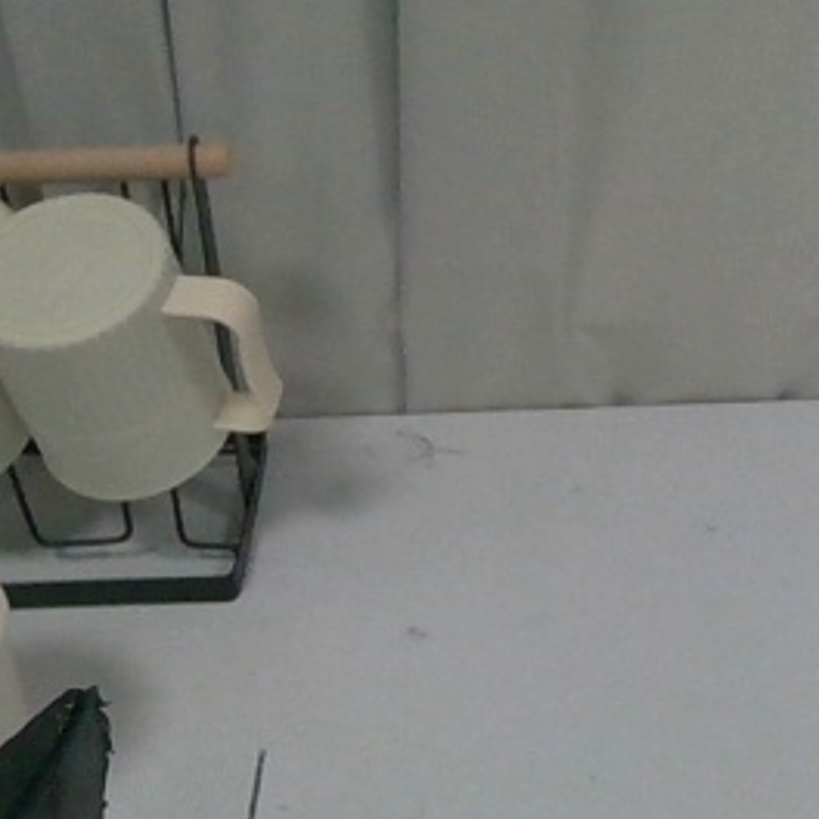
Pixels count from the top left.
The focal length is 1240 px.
Q: Is the breadth of the cup at 82,311 smaller than 3.8 cm?
Options: Yes | No
A: No
Q: What's the depth of the cup at 82,311 in this frame?
Options: 19.8 cm | 9.3 cm | 42.0 cm
A: 42.0 cm
